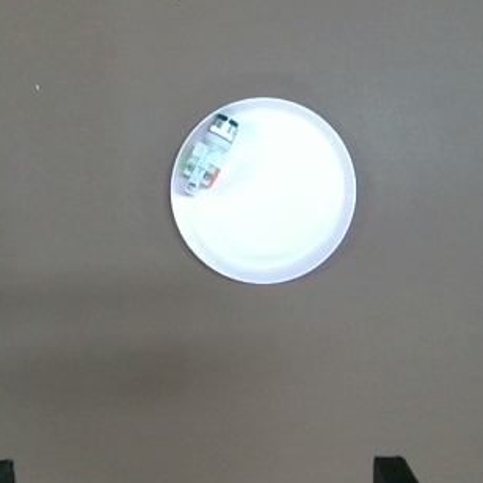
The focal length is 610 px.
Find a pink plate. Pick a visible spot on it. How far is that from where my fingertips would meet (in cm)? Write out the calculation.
Where the fingertips would meet: at (194, 469), depth ≈ 16.4 cm
Pink plate: at (278, 207), depth ≈ 62.0 cm
Forward = object depth - fingertip depth = 62.0 - 16.4 = 45.6 cm
Right of the fingertips ≈ 5.6 cm
Down from the fingertips ≈ -10.1 cm
Total distance = √(forward² + right² + down²) = √(45.6² + 5.6² + (-10.1)²) = 47.0 cm
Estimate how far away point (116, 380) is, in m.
0.641
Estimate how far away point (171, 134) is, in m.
0.619
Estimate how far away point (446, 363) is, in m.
0.632
